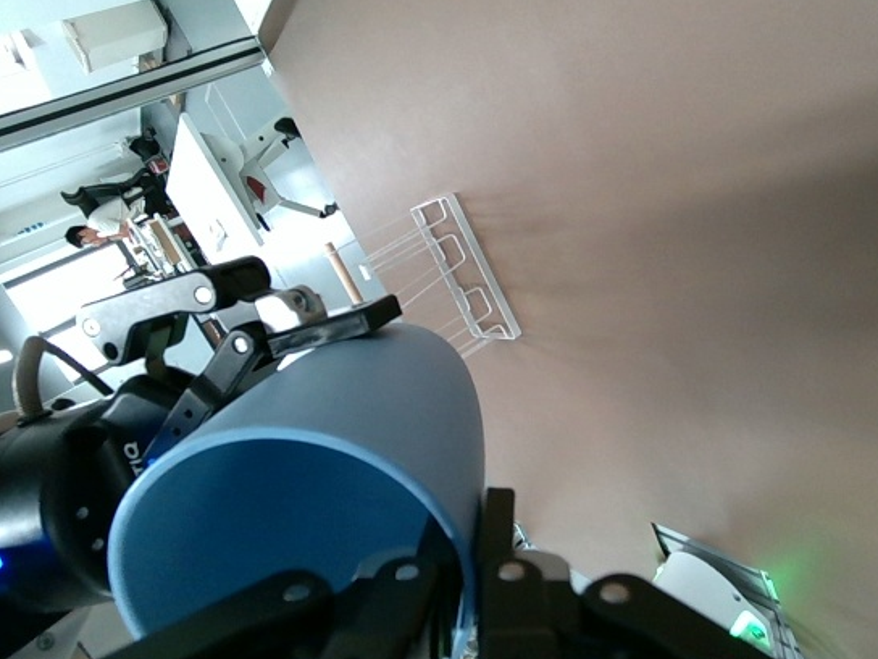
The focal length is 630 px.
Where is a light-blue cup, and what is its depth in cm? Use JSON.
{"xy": [323, 472], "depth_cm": 19.8}
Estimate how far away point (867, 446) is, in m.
0.52
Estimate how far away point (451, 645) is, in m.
0.13
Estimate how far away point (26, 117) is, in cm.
108.7
